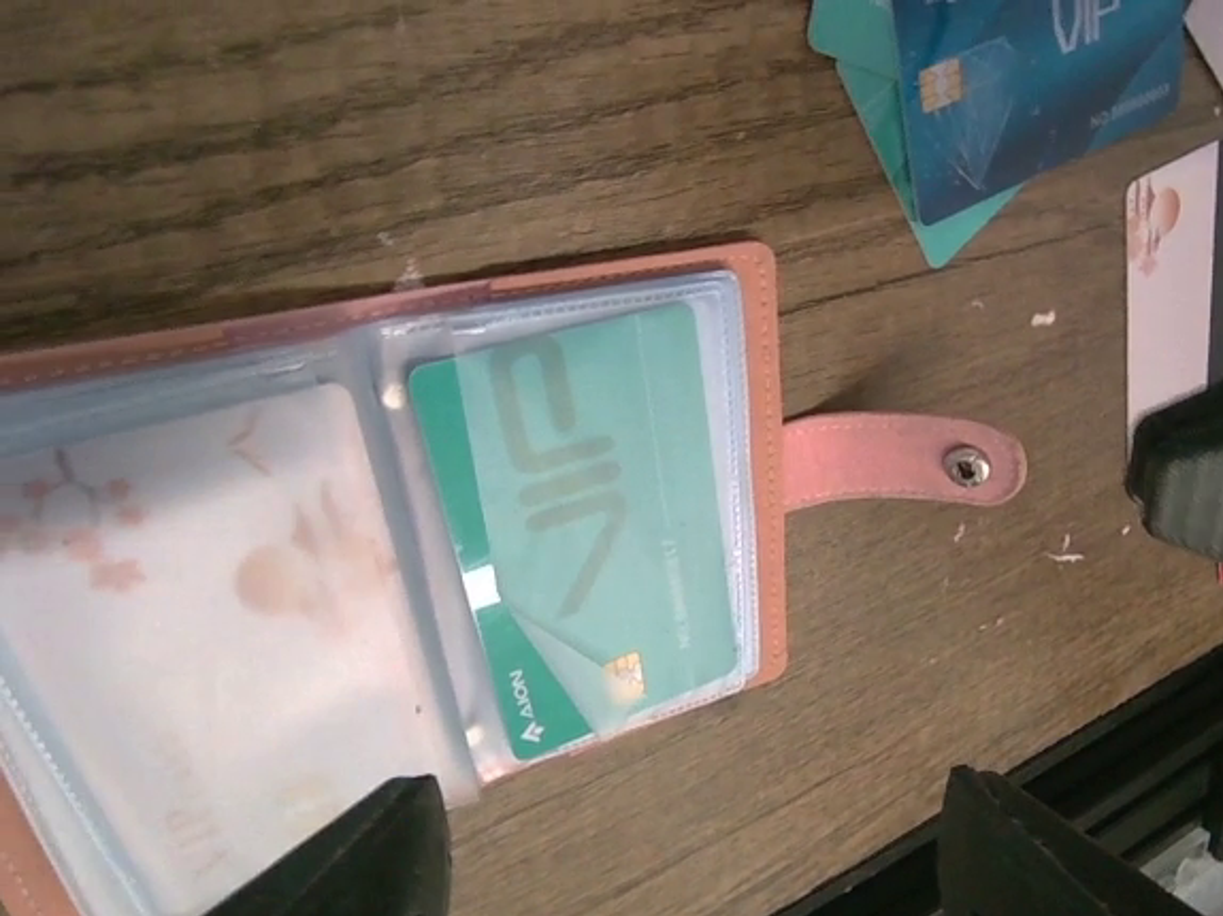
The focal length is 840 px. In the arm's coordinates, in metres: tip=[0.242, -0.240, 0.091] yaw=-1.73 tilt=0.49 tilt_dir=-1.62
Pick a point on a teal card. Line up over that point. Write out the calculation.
Teal card: at (565, 437)
Where the gripper would land: (503, 571)
Offset right in the picture ≈ 0.014 m
Offset up in the picture ≈ 0.025 m
Picture right, in the arm's axes = (cos(yaw), sin(yaw)) = (cos(-1.73), sin(-1.73)) = (-0.159, -0.987)
Picture up, in the arm's axes = (-sin(yaw), cos(yaw)) = (0.987, -0.159)
Move = offset right * picture right + offset up * picture up = 0.014 * (-0.159, -0.987) + 0.025 * (0.987, -0.159) = (0.022, -0.018) m
Target = tip + move = (0.242, -0.240) + (0.022, -0.018) = (0.264, -0.258) m
Distance to move = sqrt(0.022^2 + (-0.018)^2) = 0.028 m
Lined up to begin with (within 0.02 m)? 0.028 >= 0.02, so no
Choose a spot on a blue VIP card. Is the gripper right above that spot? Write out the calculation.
Blue VIP card: at (1019, 86)
Where the gripper would land: (503, 571)
Offset right in the picture ≈ 0.127 m
Offset up in the picture ≈ 0.088 m
Picture right, in the arm's axes = (cos(yaw), sin(yaw)) = (cos(-1.73), sin(-1.73)) = (-0.159, -0.987)
Picture up, in the arm's axes = (-sin(yaw), cos(yaw)) = (0.987, -0.159)
Move = offset right * picture right + offset up * picture up = 0.127 * (-0.159, -0.987) + 0.088 * (0.987, -0.159) = (0.067, -0.139) m
Target = tip + move = (0.242, -0.240) + (0.067, -0.139) = (0.309, -0.379) m
Distance to move = sqrt(0.067^2 + (-0.139)^2) = 0.154 m
Lined up (within 0.02 m)? 0.154 >= 0.02, so no
